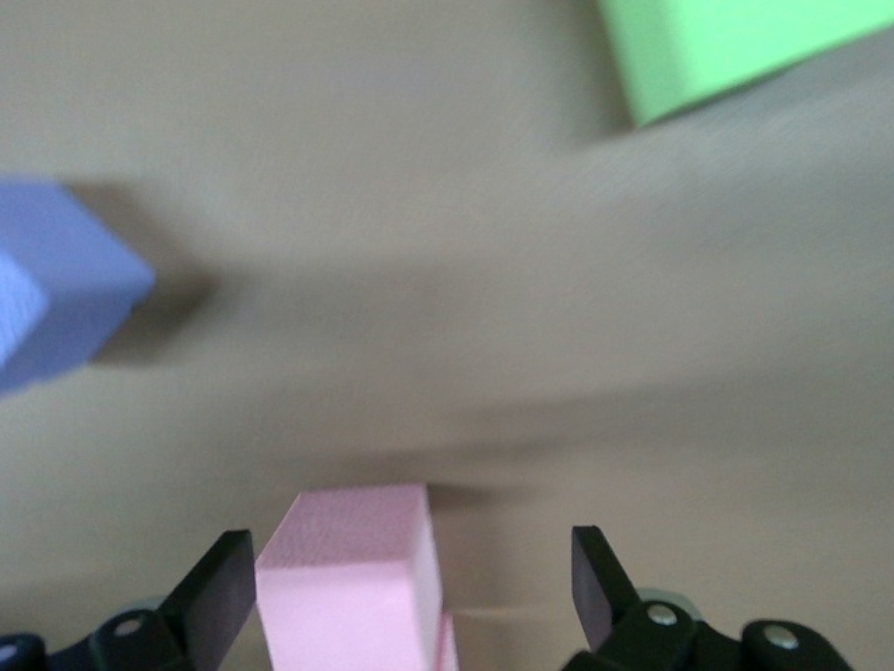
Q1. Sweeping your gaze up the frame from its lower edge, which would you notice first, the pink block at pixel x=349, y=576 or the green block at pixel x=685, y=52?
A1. the pink block

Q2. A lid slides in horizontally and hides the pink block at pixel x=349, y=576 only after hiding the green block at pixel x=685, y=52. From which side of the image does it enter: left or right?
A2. right

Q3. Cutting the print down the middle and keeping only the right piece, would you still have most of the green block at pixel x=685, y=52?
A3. yes

